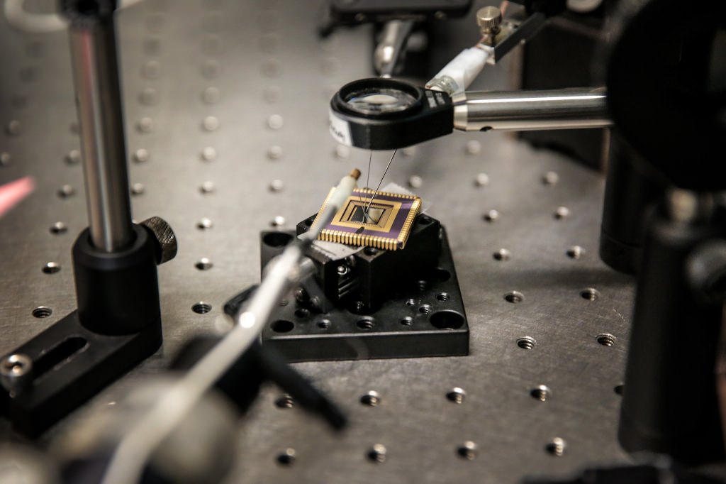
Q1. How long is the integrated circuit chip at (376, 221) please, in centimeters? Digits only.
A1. 3.4

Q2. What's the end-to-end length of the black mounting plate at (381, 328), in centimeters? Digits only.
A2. 6.4

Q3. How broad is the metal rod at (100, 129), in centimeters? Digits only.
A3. 1.2

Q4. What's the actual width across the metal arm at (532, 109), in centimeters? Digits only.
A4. 1.2

